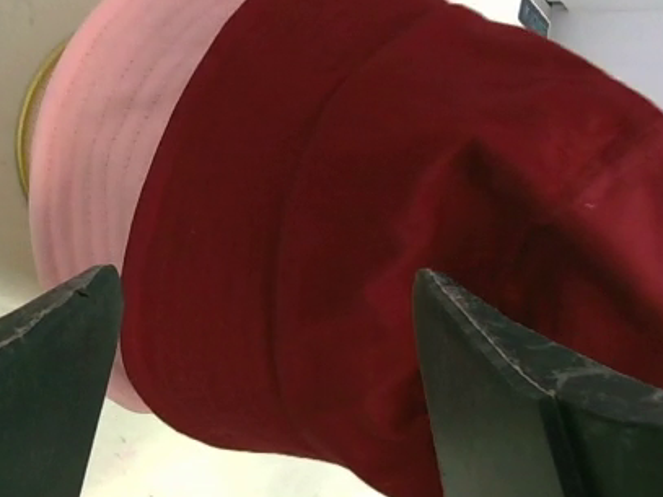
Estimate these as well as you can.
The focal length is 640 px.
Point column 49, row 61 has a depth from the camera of 32.2 cm.
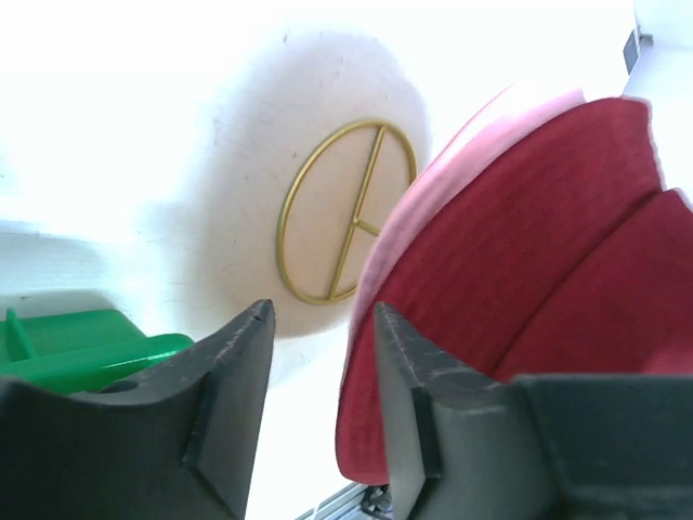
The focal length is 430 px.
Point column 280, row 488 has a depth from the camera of 42.0 cm.
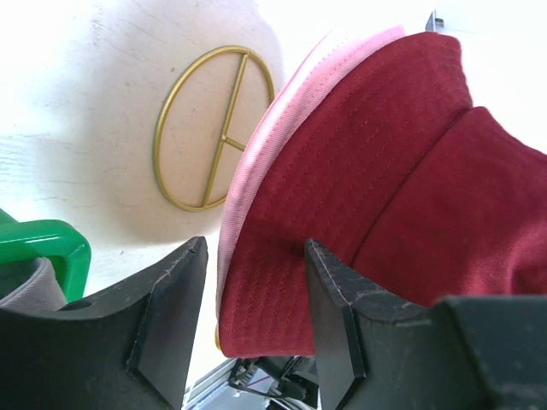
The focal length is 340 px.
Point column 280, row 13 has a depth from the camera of 28.4 cm.
